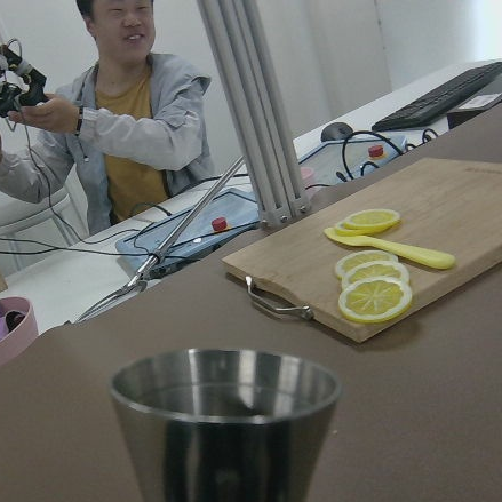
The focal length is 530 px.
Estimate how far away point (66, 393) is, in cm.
51.6
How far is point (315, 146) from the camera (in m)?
1.37
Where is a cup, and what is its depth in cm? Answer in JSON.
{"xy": [224, 441], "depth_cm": 11.9}
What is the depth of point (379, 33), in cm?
224.5
